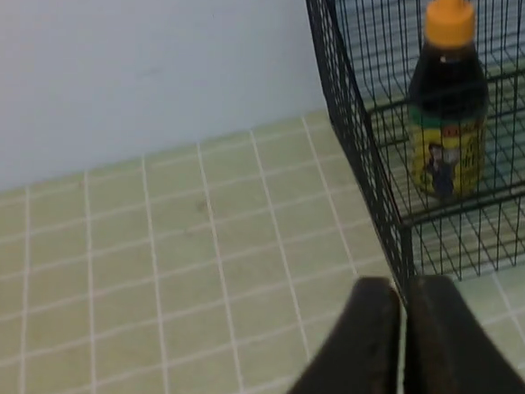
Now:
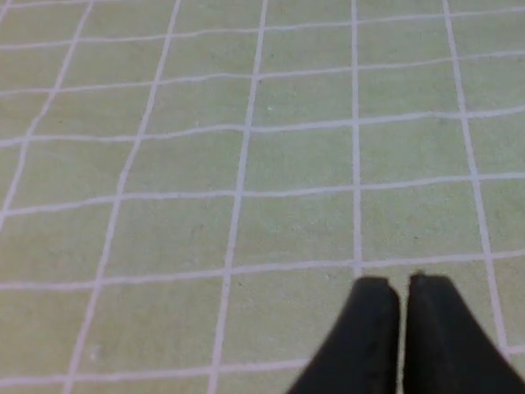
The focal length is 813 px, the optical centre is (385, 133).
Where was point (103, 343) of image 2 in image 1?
out of view
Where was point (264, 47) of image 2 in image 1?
[166, 336]
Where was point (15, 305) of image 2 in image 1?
out of view
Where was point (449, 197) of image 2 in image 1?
out of view
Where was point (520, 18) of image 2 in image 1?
[339, 278]
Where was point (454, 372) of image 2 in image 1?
on the gripper
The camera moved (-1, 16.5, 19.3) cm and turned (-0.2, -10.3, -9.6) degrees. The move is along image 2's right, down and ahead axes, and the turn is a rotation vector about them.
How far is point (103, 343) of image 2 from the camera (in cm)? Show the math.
Match in image 1: out of view, so can't triangulate
Depth by eye ≈ 27.7 cm
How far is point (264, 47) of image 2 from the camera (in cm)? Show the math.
Match in image 1: (166, 336)
Lens distortion: small
Without the rotation = (166, 336) rotated by (0.2, 10.3, 9.6) degrees = (287, 300)
Parallax in y = 300 − 47 = 253 px
Pixels from centre = 300 − 133 = 167 px
Depth = (focal length × move down − pixels from centre × move ahead) ÷ parallax = (813 × 16.5 − 167 × 19.3) ÷ 253 = (13414.5 − 3223.1) ÷ 253 = 10191.4 ÷ 253 = 40.3 cm
